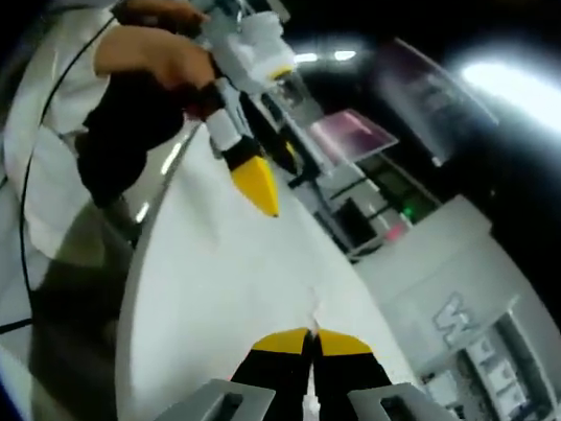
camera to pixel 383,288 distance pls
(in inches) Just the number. 99.2
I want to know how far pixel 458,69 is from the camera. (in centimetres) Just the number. 157.0
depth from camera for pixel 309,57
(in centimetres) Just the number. 431.0
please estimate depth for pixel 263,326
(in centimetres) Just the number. 15.3
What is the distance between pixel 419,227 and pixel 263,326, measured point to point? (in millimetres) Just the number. 3214
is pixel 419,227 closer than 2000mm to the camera No
